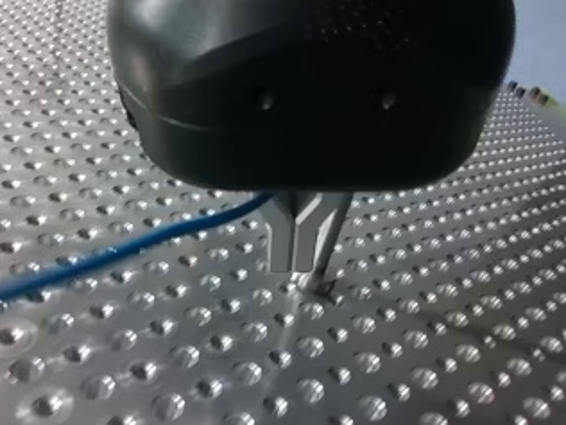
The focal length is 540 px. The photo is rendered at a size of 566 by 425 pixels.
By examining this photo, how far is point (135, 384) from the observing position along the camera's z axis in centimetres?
15.1

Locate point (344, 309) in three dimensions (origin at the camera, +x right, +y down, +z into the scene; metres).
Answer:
(0.024, 0.037, 0.209)

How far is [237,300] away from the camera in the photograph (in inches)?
7.71

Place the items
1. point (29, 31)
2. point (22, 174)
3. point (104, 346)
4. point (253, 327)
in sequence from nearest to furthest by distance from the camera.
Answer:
point (104, 346) → point (253, 327) → point (22, 174) → point (29, 31)

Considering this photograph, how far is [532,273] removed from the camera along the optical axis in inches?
10.89

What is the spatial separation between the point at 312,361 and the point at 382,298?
55 mm

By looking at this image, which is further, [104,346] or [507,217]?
[507,217]

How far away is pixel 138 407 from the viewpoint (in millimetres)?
145

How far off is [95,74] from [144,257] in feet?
0.677

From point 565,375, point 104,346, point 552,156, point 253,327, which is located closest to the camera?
point 104,346

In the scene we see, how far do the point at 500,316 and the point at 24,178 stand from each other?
21.0cm

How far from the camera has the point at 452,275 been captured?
25.4 cm

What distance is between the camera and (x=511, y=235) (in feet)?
1.019

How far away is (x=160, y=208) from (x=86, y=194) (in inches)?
1.27

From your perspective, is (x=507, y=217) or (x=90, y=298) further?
(x=507, y=217)

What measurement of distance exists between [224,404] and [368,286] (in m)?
0.093

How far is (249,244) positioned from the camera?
0.756 ft

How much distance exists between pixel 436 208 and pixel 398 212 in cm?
3.1

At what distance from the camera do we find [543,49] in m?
0.738

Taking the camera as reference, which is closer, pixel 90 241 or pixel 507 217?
pixel 90 241

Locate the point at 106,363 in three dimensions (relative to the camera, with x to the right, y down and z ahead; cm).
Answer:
(-5.1, 4.4, 15.4)

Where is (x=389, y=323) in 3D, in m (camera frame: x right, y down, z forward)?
(0.041, 0.042, 0.209)

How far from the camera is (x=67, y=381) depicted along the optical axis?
5.72 inches
